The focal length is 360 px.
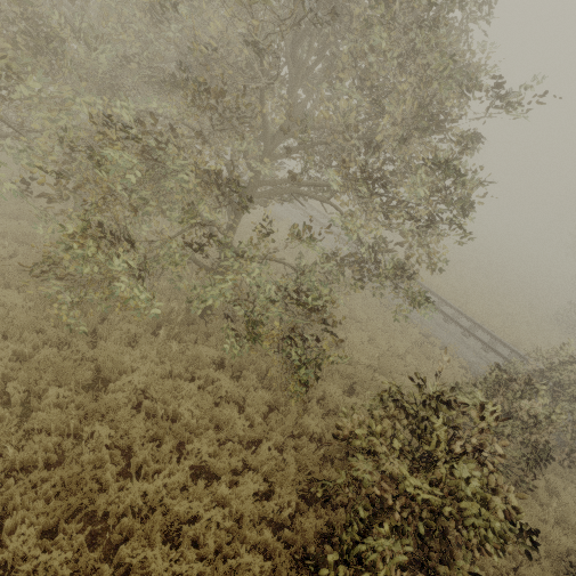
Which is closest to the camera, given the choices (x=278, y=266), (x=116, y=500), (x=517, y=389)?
(x=116, y=500)

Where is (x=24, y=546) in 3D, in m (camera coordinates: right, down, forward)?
(-3.39, 3.34, 5.29)

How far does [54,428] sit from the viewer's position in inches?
270

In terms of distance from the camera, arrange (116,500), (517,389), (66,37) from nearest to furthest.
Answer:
(116,500)
(66,37)
(517,389)

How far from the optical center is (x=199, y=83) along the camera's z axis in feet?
17.3

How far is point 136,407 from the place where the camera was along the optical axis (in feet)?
26.3

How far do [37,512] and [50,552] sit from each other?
566 millimetres

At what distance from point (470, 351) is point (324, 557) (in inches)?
460

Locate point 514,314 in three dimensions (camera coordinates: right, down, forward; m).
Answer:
(14.93, 1.69, 22.90)

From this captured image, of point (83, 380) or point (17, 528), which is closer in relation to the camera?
point (17, 528)

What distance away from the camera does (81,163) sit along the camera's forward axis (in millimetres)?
7853

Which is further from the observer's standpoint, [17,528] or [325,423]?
[325,423]

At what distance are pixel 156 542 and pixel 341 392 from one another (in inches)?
221

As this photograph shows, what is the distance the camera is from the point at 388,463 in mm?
5574

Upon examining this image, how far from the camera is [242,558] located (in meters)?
6.15

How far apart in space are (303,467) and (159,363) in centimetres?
403

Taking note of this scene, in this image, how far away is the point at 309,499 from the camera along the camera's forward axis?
25.4 ft

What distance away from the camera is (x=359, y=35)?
5.87 metres

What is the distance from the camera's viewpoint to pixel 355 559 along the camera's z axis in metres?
5.35

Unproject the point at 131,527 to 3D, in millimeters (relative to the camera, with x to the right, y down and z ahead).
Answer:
(-2352, 3643, 6072)

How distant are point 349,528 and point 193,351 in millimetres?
5175

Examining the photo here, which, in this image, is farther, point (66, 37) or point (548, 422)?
point (548, 422)

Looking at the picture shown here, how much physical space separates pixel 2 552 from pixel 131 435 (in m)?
2.10
